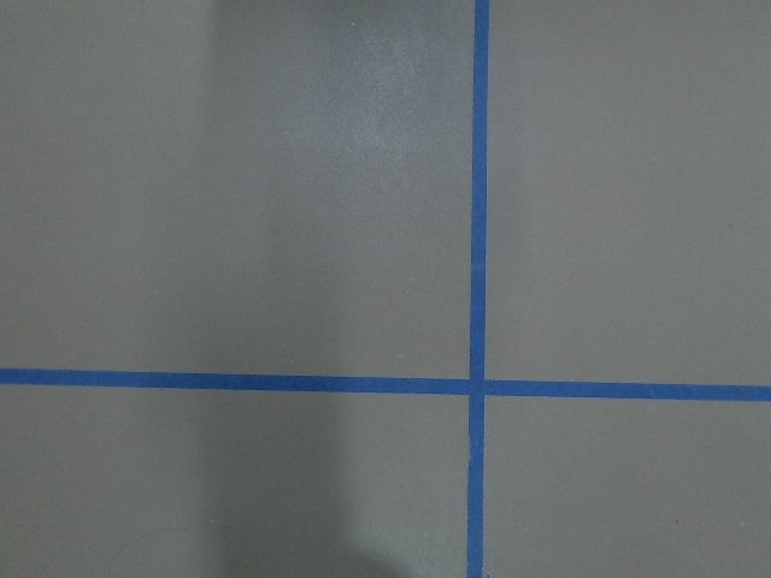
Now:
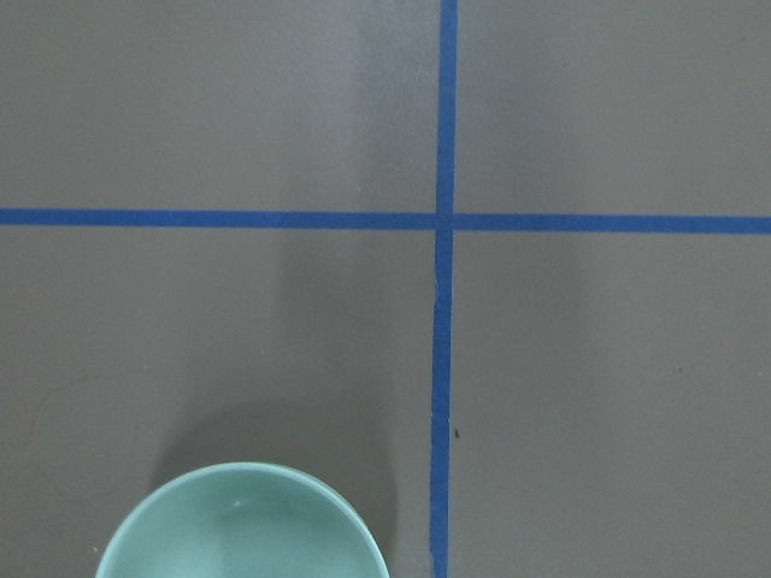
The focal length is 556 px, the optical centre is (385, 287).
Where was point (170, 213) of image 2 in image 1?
[231, 378]
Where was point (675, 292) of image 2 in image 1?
[673, 451]
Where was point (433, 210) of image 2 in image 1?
[466, 376]
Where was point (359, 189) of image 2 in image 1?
[402, 358]
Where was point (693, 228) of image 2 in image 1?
[688, 394]
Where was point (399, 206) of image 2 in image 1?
[437, 373]
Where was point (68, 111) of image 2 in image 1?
[135, 281]
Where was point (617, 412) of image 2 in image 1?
[625, 557]
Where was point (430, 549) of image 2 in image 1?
out of view
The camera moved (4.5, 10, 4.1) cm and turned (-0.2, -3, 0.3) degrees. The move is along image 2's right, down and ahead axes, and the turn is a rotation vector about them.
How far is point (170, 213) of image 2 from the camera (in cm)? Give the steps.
Match in image 1: (231, 378)
Lens distortion: small
With the camera's turn undone = (231, 378) rotated by (0.2, 3, -0.3) degrees = (262, 376)
Shift in y = 376 - 213 = 163 px
Pixels from centre = 376 - 287 = 89 px
Depth = (focal length * move down - pixels from centre * move ahead) / shift = (556 * 10 - 89 * 4.1) / 163 = (5560 - 364.9) / 163 = 5195.1 / 163 = 31.9 cm
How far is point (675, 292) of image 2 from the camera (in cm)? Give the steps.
Match in image 1: (673, 451)
Lens distortion: small
With the camera's turn undone = (673, 451) rotated by (0.2, 3, -0.3) degrees = (712, 452)
Shift in y = 452 - 292 = 160 px
Pixels from centre = 452 - 287 = 165 px
Depth = (focal length * move down - pixels from centre * move ahead) / shift = (556 * 10 - 165 * 4.1) / 160 = (5560 - 676.5) / 160 = 4883.5 / 160 = 30.5 cm
